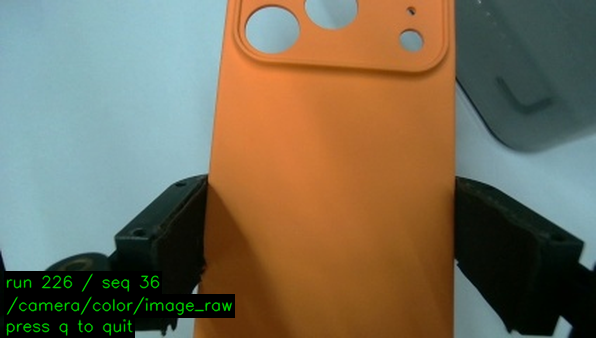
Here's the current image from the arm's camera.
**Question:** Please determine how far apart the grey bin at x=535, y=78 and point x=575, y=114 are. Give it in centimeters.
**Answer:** Approx. 2.6cm

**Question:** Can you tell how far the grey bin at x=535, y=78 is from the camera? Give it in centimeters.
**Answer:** Approx. 15.2cm

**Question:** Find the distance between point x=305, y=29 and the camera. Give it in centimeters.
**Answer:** Approx. 8.3cm

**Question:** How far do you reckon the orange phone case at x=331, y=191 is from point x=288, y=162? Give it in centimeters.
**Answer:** Approx. 1.3cm

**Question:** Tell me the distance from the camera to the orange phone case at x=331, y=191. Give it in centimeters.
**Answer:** Approx. 8.0cm

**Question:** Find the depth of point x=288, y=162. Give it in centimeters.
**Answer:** Approx. 8.1cm

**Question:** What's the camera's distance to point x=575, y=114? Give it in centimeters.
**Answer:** Approx. 14.8cm

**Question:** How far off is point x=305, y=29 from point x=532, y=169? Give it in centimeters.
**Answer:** Approx. 13.2cm

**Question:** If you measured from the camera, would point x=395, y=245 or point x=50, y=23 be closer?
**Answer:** Point x=395, y=245

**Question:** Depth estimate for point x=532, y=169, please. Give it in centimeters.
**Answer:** Approx. 14.5cm

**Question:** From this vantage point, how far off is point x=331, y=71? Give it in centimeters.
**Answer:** Approx. 8.2cm

